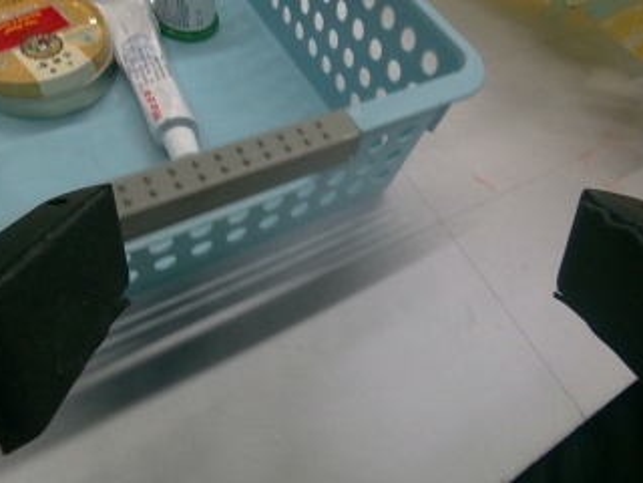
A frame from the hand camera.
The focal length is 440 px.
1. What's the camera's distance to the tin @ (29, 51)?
roughly 19.7 cm
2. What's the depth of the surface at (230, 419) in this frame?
roughly 16.2 cm
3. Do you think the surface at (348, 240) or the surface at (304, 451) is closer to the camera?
the surface at (304, 451)
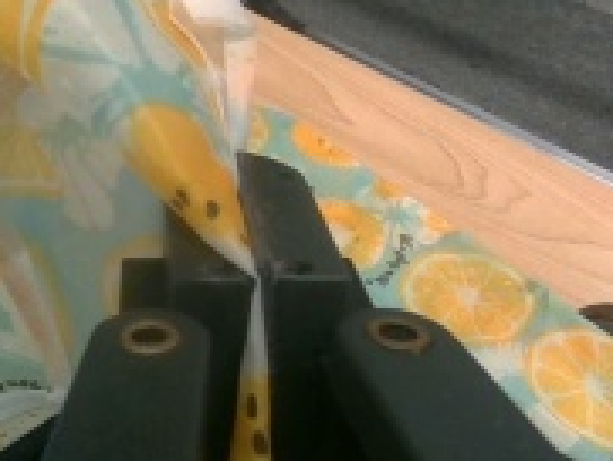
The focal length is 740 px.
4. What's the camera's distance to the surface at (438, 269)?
roughly 35.2 cm
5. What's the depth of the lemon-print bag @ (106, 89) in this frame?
roughly 9.1 cm
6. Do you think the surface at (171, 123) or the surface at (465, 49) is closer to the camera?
the surface at (171, 123)
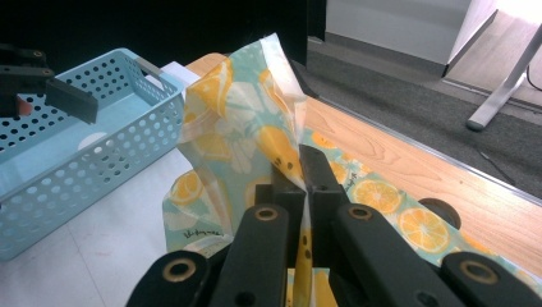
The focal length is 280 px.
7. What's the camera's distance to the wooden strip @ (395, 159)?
roughly 37.5 cm
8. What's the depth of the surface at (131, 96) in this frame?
roughly 51.5 cm
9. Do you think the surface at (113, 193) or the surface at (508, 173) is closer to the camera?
the surface at (113, 193)
